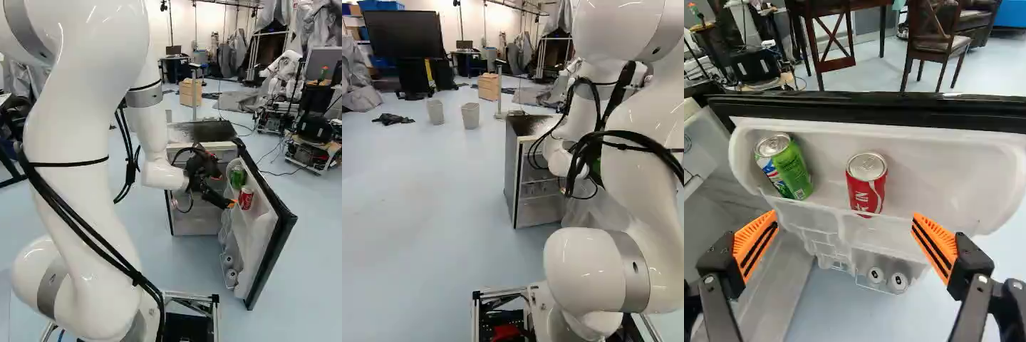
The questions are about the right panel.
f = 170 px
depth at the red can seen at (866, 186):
21.8 cm
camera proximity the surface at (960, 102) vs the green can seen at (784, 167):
the surface at (960, 102)
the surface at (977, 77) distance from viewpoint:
198.8 cm
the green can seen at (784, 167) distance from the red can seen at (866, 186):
12.1 cm
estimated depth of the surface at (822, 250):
54.6 cm
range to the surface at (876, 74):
225.0 cm
